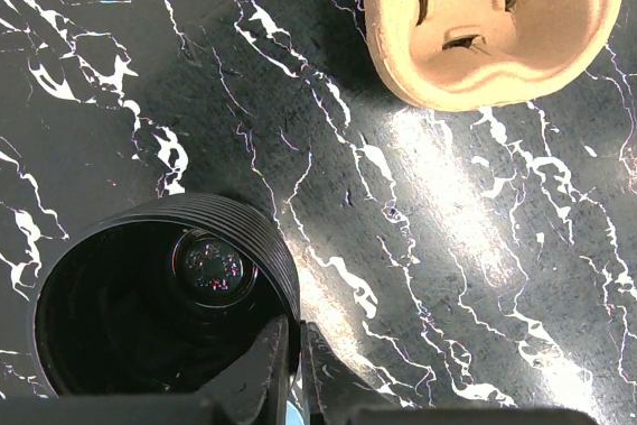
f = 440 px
[request] If you reflected this image in a mirror held along its bottom edge, would the reflection show the black ribbed coffee cup to the left or right of the carrier?
(a) right
(b) left
[reply] (b) left
[request] Which direction, left or right, would you tug the black ribbed coffee cup to get it farther from the middle of the image?
(a) left
(b) right
[reply] (a) left
[request] Sorting detections by x descending, would the carrier come before or after an object sitting exactly at the image centre?
(a) before
(b) after
[reply] (a) before
